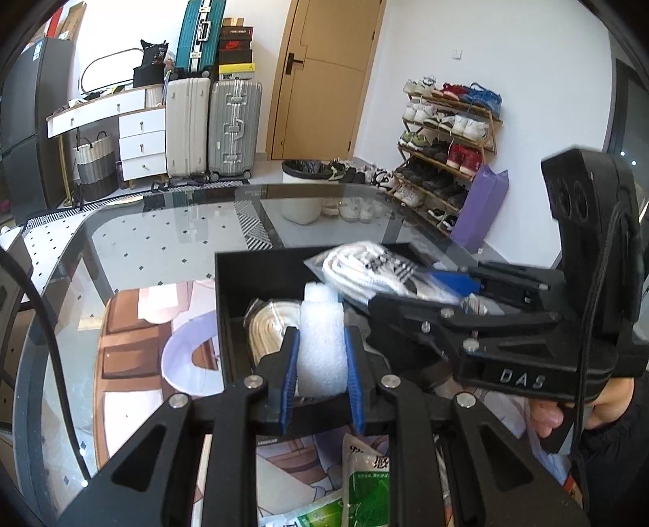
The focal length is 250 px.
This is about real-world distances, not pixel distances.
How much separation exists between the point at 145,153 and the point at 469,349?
1.88 metres

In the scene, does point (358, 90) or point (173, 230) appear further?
point (358, 90)

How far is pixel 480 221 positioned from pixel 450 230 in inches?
8.40

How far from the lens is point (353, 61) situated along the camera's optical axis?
5.737ft

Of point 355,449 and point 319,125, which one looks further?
point 319,125

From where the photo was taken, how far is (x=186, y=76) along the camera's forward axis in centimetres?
105.4

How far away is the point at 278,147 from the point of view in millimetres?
2116

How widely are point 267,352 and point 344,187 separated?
1.596 ft

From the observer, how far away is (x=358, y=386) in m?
0.08

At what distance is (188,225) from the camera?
0.33 metres

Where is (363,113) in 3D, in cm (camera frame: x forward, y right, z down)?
(218.1, 41.2, -160.2)

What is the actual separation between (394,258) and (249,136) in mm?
1702

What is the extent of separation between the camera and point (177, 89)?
1050 mm

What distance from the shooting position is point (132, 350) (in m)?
0.16

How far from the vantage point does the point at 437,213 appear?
1515mm

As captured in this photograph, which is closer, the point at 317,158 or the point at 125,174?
the point at 125,174

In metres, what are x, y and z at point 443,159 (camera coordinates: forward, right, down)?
(1.330, 0.755, -0.692)

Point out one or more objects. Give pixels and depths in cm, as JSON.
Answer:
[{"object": "wooden door", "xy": [325, 77], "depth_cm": 179.2}, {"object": "shoe rack", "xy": [446, 142], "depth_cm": 134.6}]
